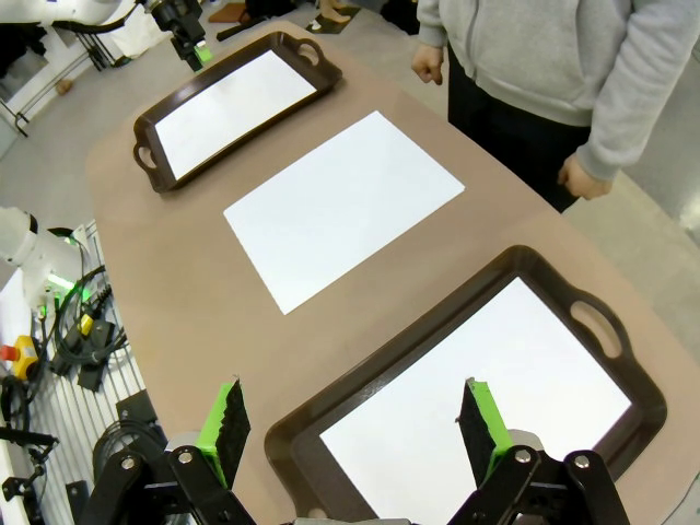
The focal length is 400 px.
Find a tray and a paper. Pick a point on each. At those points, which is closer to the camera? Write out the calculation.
Tray: at (302, 55), depth ≈ 72.5 cm
Paper: at (368, 185), depth ≈ 55.4 cm
Comparison: 55.4 < 72.5
Answer: paper
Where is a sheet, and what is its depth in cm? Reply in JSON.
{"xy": [264, 86], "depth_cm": 70.1}
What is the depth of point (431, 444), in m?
0.39
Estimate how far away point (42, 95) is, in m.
2.83
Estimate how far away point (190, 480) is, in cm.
8.5
